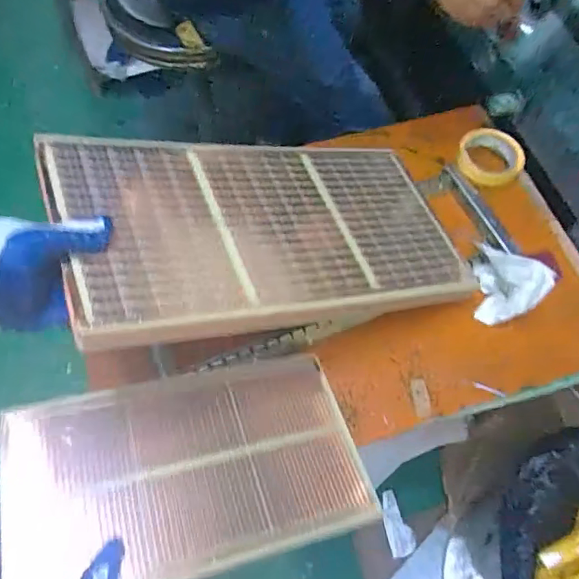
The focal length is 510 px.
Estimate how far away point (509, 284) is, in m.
0.647
